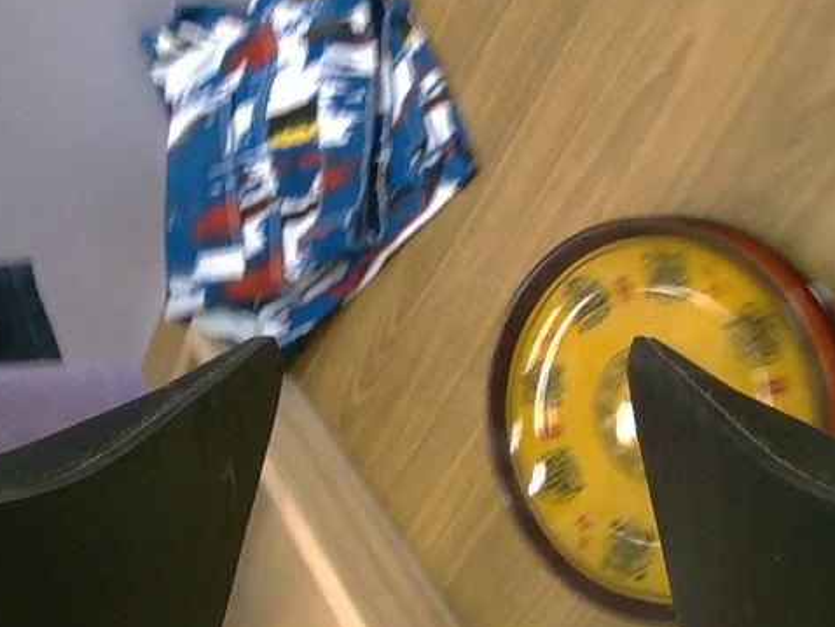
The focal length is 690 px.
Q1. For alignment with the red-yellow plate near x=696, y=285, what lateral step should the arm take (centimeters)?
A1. 8.8 cm to the right

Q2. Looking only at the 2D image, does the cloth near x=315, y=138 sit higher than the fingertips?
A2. yes

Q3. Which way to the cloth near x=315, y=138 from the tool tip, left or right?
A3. left

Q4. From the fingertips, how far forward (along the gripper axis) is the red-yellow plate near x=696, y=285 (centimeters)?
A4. around 8.1 cm

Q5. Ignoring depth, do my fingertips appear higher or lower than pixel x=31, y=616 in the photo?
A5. higher

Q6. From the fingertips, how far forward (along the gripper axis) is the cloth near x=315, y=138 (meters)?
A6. around 0.272 m

